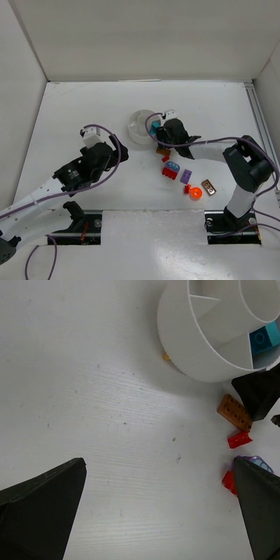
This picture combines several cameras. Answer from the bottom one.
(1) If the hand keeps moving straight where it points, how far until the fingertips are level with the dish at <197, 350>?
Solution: ~154 mm
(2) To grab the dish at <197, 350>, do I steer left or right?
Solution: right
